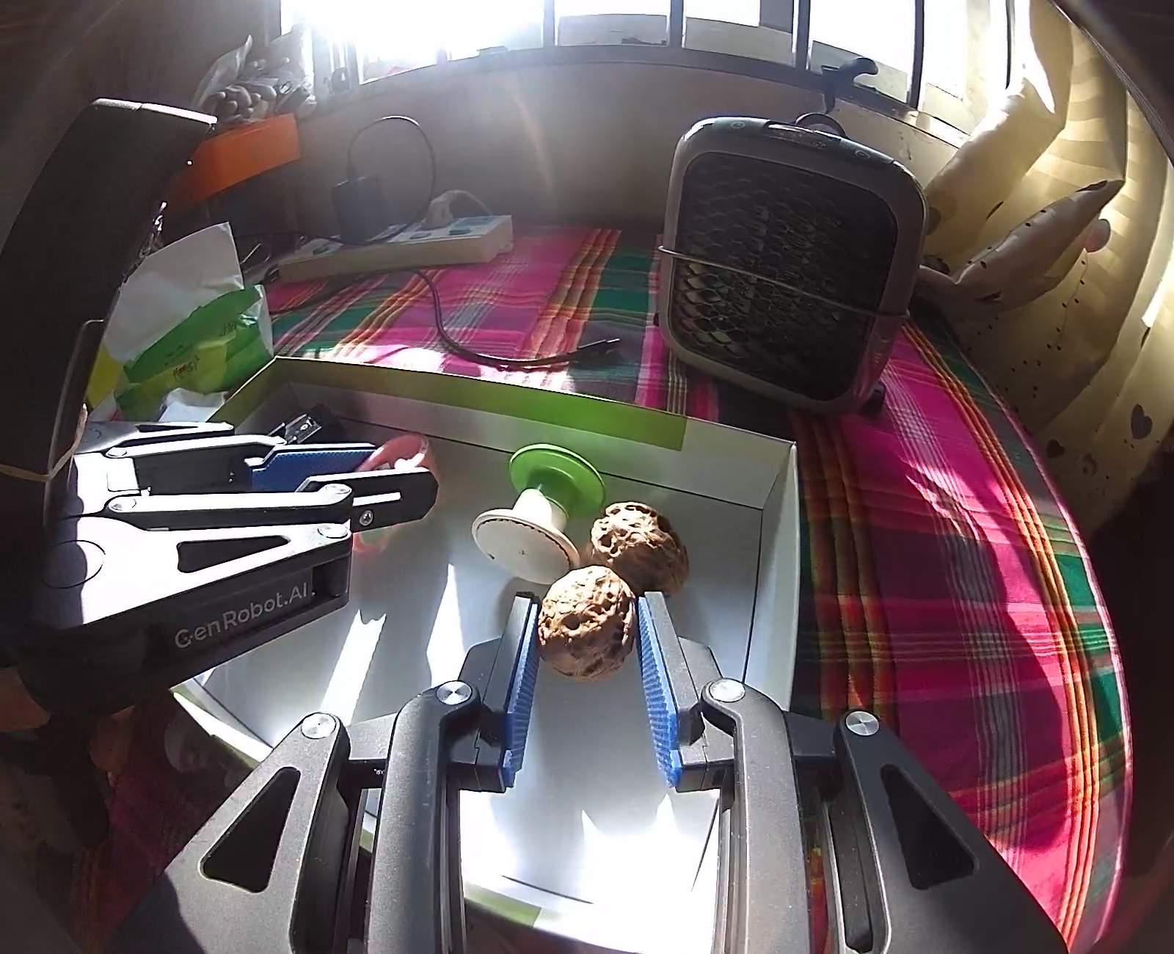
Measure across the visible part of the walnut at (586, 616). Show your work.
Real size: about 2.9 cm
Endpoints: (586, 567), (586, 678)
Apparent size = 678 - 567 = 111 px
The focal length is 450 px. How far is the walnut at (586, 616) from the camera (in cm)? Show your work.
Depth = focal length * real size / apparent size = 450 * 2.9 / 111 = 11.8 cm
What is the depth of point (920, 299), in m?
0.320
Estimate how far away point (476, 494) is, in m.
0.168
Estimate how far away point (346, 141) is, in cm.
40.2
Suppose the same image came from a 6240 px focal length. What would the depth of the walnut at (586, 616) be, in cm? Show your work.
Depth = focal length * real size / apparent size = 6240 * 2.9 / 111 = 163.0 cm
